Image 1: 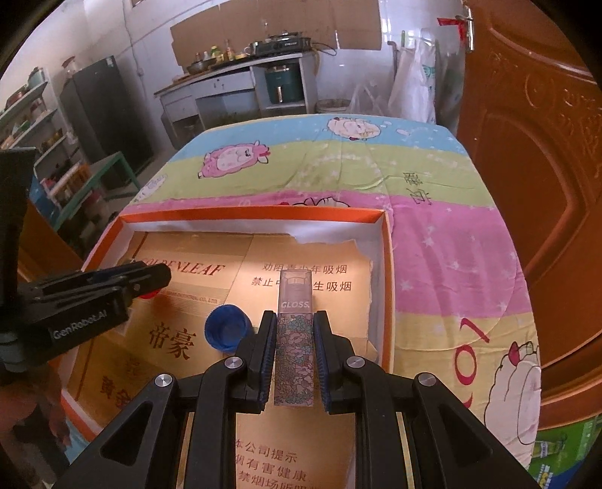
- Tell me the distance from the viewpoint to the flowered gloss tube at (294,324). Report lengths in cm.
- 12.6 cm
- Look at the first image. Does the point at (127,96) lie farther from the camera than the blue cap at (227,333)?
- yes
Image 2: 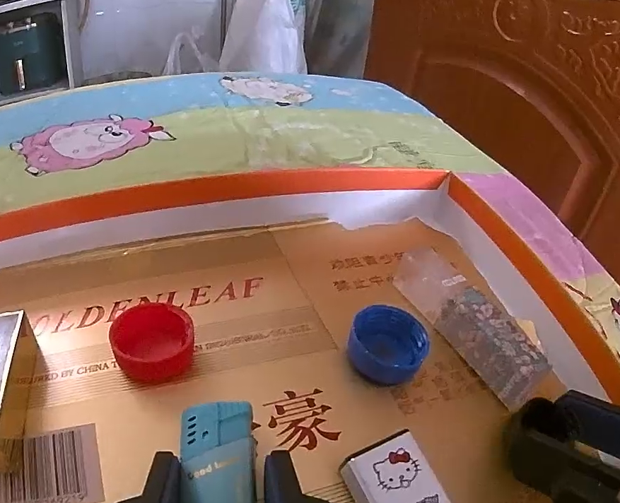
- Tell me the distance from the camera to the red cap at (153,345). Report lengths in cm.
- 14.7 cm
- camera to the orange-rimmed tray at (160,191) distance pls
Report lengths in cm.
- 19.0 cm
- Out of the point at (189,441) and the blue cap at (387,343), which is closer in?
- the point at (189,441)
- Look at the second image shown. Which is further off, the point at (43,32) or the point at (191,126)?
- the point at (43,32)
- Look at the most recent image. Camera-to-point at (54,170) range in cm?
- 26.3 cm
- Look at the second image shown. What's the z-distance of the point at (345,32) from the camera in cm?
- 142.5 cm
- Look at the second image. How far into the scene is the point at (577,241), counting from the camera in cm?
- 31.2 cm
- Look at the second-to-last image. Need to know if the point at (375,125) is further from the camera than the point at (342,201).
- yes
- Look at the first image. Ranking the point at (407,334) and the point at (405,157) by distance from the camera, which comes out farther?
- the point at (405,157)
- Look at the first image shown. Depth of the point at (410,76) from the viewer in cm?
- 78.9 cm
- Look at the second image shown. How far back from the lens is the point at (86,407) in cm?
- 12.6 cm
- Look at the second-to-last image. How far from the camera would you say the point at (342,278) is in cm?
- 16.4 cm
